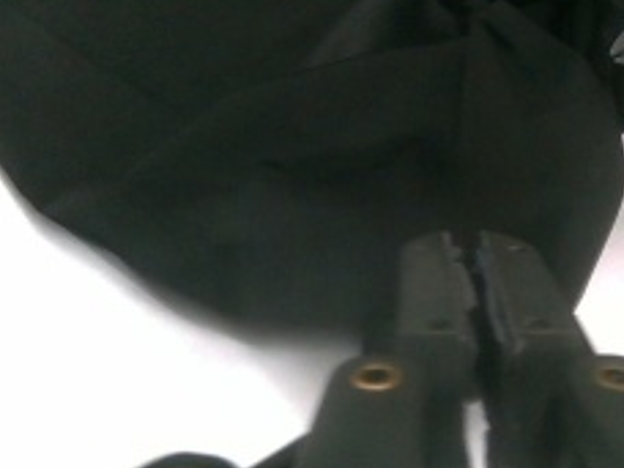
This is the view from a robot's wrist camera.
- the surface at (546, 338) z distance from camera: 7.2 cm
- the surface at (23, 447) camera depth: 14.6 cm
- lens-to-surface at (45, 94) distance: 19.9 cm
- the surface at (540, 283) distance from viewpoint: 8.7 cm
